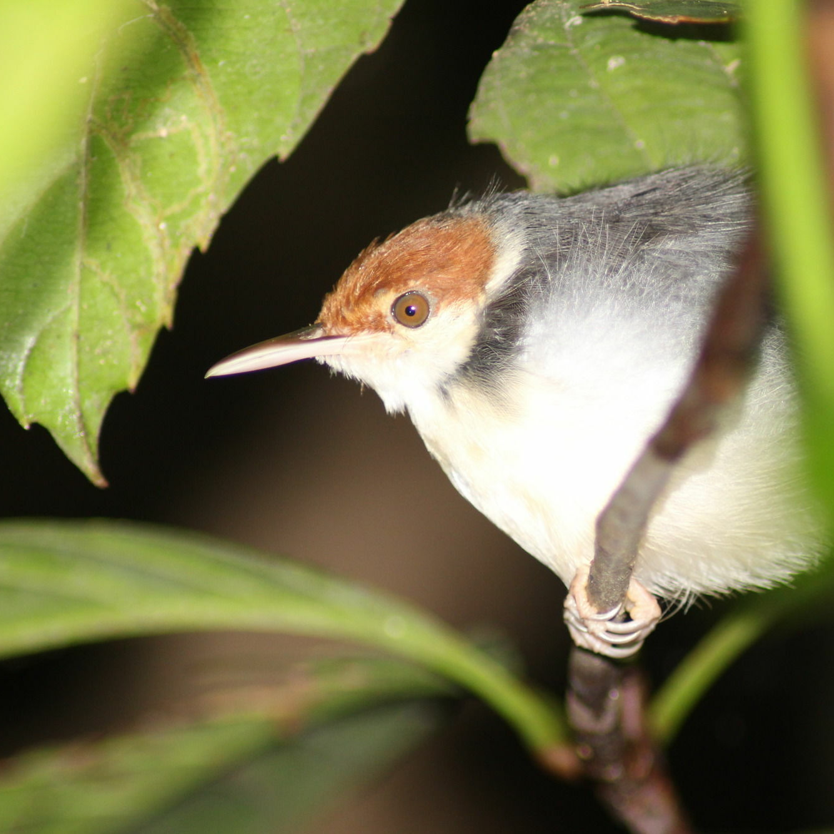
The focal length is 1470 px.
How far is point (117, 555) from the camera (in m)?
0.15
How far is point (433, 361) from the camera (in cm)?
16.1
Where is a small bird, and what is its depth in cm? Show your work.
Position in the image: (577, 382)
Endpoints: (381, 242), (812, 557)
Size in the image = sqrt((812 - 381)^2 + (557 - 242)^2) = 534 px
Actual size ≈ 5.6 cm
Depth = focal length * actual size / size in the image = 1470 * 5.6 / 534 = 15.4 cm
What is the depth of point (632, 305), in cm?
14.8
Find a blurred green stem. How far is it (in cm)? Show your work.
Position in the image: (727, 650)
Endpoints: (649, 720), (822, 570)
Size in the image = sqrt((822 - 649)^2 + (720 - 570)^2) = 229 px
Actual size ≈ 2.4 cm
Depth = focal length * actual size / size in the image = 1470 * 2.4 / 229 = 15.4 cm
